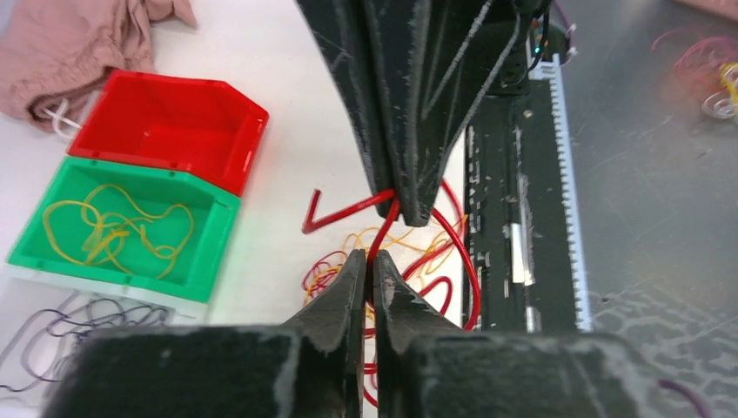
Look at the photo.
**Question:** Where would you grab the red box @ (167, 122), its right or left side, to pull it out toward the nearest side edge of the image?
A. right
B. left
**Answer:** B

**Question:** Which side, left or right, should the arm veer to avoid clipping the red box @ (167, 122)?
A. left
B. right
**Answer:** B

